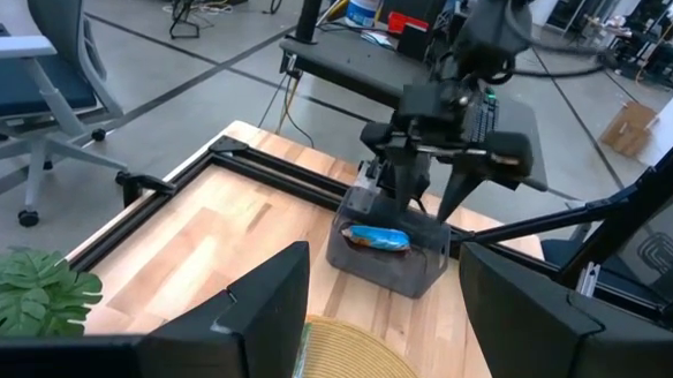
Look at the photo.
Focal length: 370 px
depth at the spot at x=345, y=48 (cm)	106
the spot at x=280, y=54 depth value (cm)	348
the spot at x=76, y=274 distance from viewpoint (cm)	39
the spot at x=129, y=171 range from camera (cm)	185
